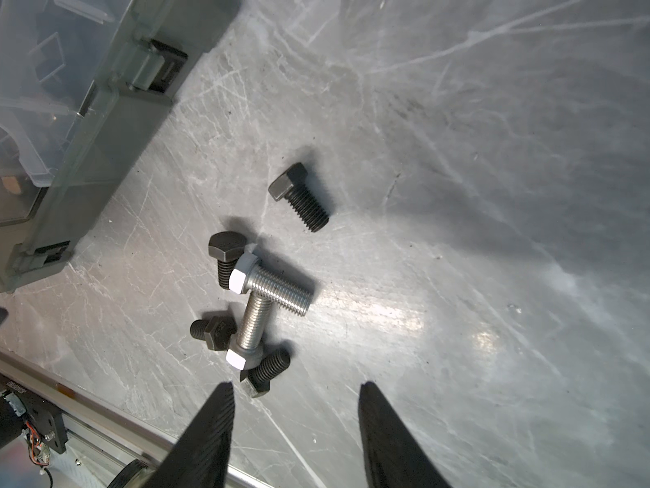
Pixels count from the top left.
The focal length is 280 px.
Is the claw currently positioned left of the black hex nut at pixel x=227, y=243? Write 1 for yes and 0 for no.
Answer:
0
up or down in the image to move the gripper away from the dark hex nut at pixel x=292, y=177?
Answer:
down
Seen in this image, does the gripper lie right or left of the silver screw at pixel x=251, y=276?
Answer:
right
Ignoring horizontal offset, is the silver screw down or up from the dark hex nut at pixel x=292, y=177 in the frame?
Answer:
down
Does forward motion of 0.1 m put the gripper's fingertips on the far side of the point level with the silver screw? Write 1 for yes and 0 for no.
Answer:
1
